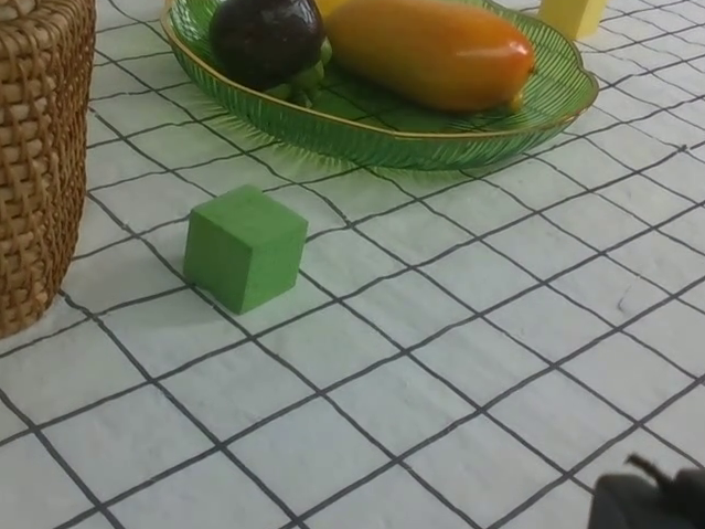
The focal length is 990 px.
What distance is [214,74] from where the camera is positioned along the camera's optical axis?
508 millimetres

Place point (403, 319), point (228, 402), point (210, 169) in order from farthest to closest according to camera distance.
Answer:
point (210, 169), point (403, 319), point (228, 402)

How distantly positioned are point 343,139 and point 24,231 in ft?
0.66

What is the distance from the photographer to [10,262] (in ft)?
1.12

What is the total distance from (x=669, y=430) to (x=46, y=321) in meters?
0.24

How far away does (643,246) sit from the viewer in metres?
0.53

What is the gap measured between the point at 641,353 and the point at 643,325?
24 millimetres

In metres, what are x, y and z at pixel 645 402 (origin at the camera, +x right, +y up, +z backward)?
(0.117, -0.056, -0.412)

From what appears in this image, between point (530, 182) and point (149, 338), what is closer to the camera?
point (149, 338)

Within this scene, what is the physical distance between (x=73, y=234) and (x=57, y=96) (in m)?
0.08

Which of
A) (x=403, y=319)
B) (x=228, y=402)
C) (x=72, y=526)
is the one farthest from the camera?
(x=403, y=319)

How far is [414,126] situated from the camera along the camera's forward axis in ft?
1.83

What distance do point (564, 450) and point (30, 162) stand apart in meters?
0.22

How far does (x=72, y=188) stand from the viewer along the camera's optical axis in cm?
37.0

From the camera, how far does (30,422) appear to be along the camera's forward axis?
12.87 inches

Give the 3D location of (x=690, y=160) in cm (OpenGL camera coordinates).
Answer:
(20.5, 6.3, -63.4)

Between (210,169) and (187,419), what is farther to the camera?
(210,169)

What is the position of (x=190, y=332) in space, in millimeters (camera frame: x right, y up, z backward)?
(-64, -27, -386)

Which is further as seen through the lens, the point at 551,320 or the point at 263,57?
the point at 263,57

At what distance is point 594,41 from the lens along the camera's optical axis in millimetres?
790

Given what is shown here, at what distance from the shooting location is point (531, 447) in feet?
1.22

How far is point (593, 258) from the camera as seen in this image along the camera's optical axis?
1.662 feet
